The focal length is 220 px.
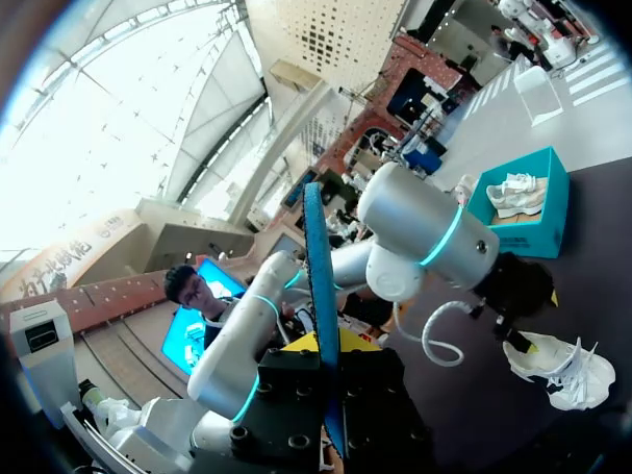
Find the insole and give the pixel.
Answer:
[319,273]

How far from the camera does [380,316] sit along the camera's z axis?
223.1 cm

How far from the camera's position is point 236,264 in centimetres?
673.9

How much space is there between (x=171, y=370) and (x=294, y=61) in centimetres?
849.7

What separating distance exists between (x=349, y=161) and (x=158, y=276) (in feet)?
19.221

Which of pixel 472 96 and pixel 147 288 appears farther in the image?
pixel 472 96

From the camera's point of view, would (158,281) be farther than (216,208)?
No

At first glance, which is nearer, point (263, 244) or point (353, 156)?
point (353, 156)

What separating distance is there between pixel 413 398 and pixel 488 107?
17.068 ft

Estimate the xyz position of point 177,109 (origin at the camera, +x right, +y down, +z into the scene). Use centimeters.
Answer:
(-381.4, -346.8, 432.8)

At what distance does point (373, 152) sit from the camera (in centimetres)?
573.0

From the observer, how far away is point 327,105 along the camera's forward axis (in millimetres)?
6377

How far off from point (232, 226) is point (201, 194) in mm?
1644

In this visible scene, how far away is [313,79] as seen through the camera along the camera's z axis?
5.844m

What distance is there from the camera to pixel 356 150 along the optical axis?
20.304 ft

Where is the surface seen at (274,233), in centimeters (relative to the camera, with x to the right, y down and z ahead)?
(-147.3, -11.6, 766.8)

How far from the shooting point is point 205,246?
6391mm

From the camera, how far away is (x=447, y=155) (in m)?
3.891
